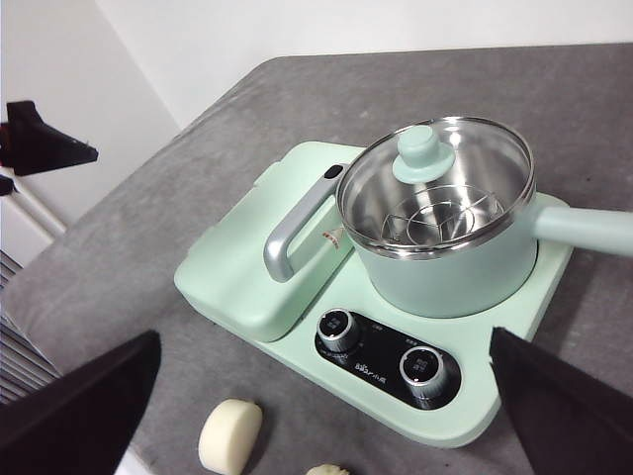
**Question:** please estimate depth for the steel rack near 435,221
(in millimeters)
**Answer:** Roughly 373 mm

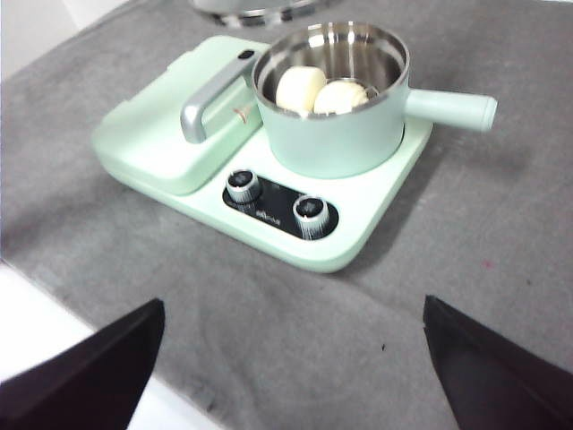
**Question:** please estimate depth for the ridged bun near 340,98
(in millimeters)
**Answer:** Roughly 402 mm

